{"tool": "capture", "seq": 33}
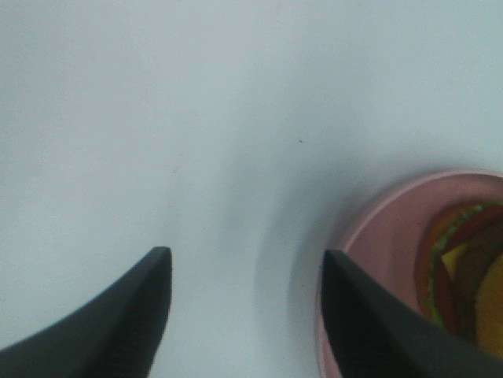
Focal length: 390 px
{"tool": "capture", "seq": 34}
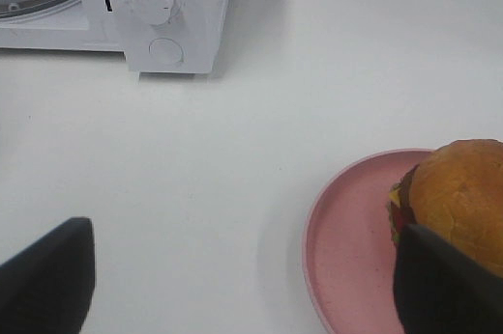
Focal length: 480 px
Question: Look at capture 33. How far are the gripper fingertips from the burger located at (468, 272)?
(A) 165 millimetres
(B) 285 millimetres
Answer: A

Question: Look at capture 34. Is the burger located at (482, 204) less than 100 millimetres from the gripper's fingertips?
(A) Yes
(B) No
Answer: B

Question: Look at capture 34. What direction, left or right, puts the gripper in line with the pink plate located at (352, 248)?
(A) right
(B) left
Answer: A

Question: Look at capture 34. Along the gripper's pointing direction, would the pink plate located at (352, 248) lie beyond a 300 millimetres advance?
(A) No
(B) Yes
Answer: A

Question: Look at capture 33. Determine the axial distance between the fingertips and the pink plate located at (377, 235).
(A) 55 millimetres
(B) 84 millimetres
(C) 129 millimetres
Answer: C

